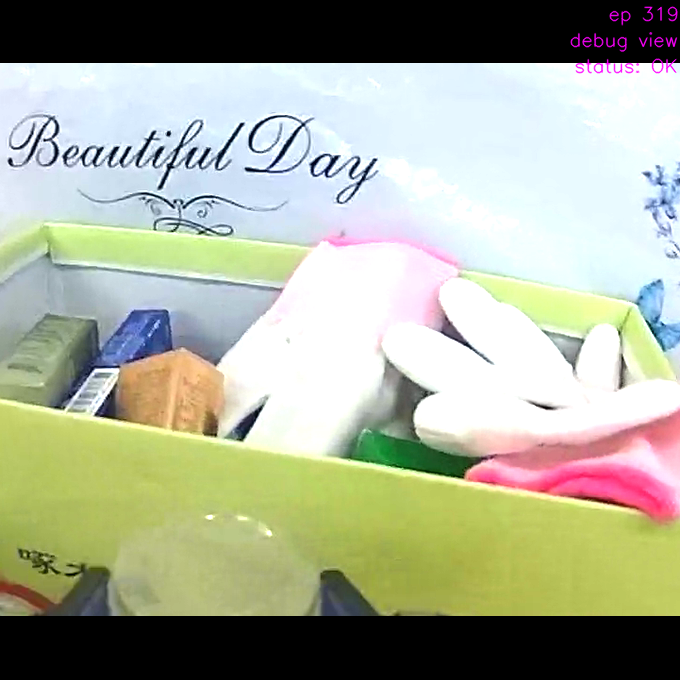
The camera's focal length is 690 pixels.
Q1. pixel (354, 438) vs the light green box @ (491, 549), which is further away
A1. Pixel (354, 438).

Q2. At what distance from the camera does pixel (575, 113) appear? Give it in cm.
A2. 27.0cm.

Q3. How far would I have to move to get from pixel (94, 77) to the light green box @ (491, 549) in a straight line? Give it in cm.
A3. 25.5cm.

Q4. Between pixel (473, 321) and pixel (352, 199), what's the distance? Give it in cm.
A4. 7.5cm.

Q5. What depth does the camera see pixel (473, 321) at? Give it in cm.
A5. 26.5cm.

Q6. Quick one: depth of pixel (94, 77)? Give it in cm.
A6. 28.6cm.

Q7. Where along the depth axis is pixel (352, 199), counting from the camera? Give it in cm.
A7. 29.6cm.

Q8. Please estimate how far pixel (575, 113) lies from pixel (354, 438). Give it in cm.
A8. 16.2cm.

